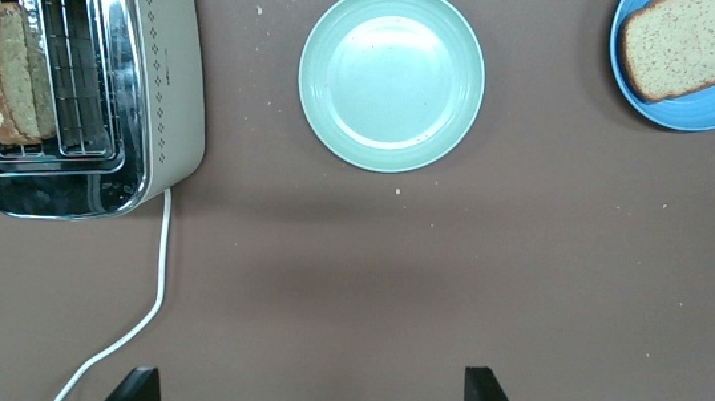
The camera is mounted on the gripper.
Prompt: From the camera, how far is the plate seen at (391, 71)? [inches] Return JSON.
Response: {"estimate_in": 22.2}

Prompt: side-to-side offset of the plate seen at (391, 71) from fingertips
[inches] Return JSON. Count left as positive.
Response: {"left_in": -2.3}

